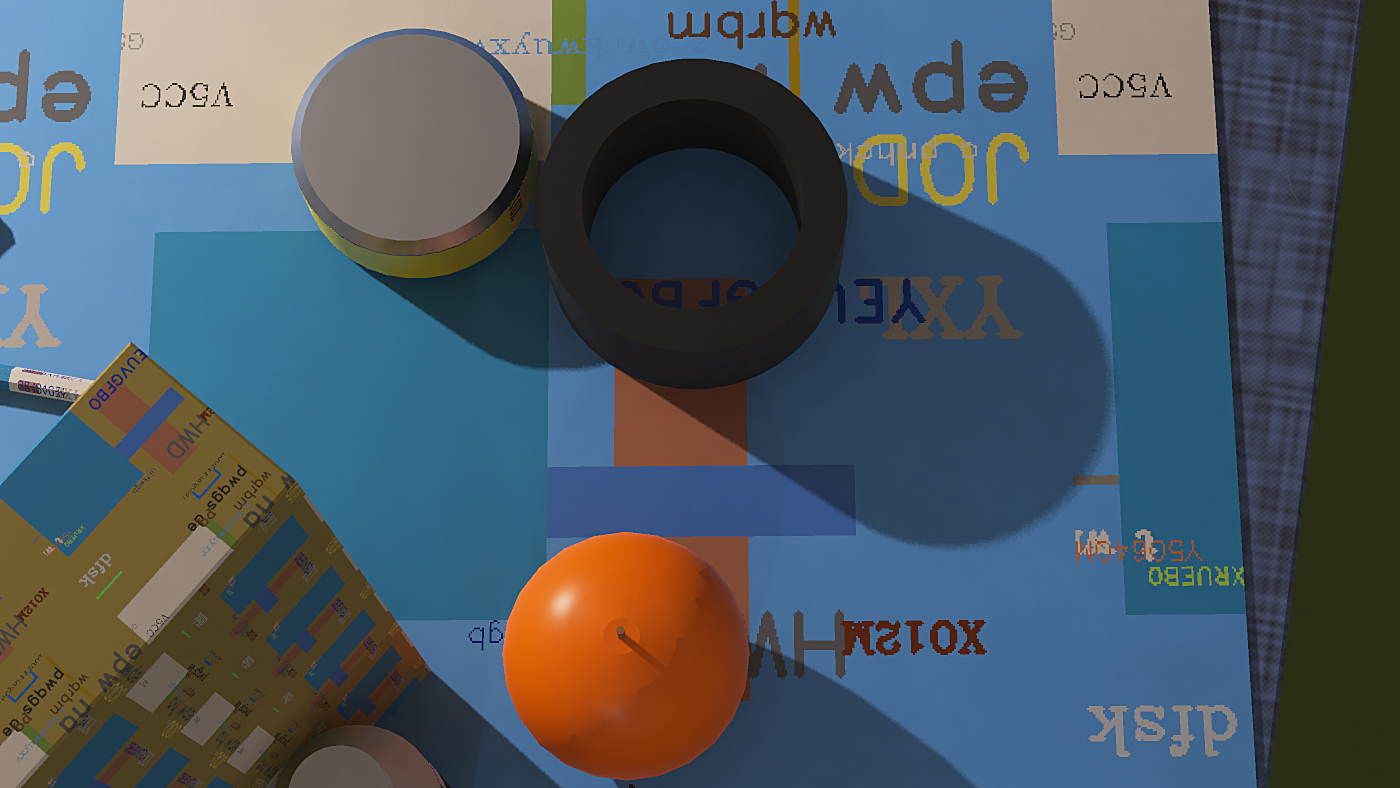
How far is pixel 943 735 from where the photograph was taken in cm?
88.6

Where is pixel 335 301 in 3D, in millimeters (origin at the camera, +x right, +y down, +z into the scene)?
(-131, -33, 929)

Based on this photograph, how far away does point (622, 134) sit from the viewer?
90.4cm

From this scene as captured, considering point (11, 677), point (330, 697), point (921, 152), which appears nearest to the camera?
point (11, 677)

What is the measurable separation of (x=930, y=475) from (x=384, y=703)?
0.674ft

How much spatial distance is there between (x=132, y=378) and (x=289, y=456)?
29.1 centimetres

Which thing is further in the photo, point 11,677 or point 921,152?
point 921,152

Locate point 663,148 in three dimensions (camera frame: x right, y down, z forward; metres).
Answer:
(-0.013, -0.089, 0.938)

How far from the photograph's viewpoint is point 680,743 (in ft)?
2.726

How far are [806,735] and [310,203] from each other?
0.828ft

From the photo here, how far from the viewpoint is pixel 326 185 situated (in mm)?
904

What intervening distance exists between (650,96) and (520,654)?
0.201 m

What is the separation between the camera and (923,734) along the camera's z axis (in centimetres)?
88.6

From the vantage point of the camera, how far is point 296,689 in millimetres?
754

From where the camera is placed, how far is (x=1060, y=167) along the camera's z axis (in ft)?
3.080

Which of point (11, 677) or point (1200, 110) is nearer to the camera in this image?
point (11, 677)

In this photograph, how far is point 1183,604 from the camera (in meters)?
0.896
